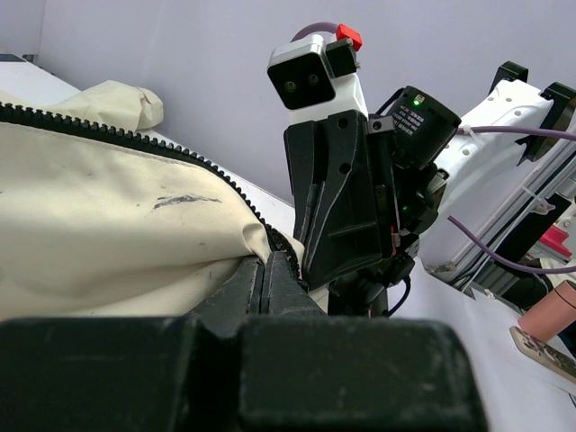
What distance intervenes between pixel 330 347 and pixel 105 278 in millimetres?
123

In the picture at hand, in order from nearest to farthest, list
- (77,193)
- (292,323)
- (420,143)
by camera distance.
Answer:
(292,323)
(77,193)
(420,143)

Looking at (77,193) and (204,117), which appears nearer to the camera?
(77,193)

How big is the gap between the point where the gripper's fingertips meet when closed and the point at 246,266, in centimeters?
2.8

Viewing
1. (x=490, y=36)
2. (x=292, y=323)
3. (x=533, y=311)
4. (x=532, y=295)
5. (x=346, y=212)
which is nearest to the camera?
(x=292, y=323)

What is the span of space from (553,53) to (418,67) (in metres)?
0.213

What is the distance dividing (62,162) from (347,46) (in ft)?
0.623

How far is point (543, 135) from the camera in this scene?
40.3cm

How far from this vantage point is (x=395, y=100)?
0.319 m

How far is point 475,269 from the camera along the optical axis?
29.27 inches

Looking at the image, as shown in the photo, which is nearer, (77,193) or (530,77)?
(77,193)

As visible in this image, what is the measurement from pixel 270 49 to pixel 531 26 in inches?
17.59

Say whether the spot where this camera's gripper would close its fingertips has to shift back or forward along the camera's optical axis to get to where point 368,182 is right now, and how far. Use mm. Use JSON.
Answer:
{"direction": "forward", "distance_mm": 84}

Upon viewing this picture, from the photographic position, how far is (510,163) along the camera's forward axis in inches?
18.25

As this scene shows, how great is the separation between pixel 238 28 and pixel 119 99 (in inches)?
10.64

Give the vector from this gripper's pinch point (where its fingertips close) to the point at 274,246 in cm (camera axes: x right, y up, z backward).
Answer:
(0.2, 0.5, -0.4)

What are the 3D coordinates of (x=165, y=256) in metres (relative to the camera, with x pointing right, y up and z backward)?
(-0.044, -0.014, -0.133)

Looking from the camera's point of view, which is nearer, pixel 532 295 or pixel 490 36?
pixel 490 36

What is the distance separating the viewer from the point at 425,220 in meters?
0.358

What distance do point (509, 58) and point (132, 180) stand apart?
704 millimetres

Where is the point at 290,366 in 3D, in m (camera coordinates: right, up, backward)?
(0.001, -0.014, -0.032)

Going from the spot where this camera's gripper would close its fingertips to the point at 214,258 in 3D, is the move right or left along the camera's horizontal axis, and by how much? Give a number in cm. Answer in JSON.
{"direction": "left", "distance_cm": 2.0}

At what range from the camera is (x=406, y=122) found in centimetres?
29.3

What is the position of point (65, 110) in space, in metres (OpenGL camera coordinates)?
(-0.297, 0.150, -0.482)

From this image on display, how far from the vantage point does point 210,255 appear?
0.438ft

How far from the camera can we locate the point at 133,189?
0.140 metres

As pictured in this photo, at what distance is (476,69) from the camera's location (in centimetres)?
62.3
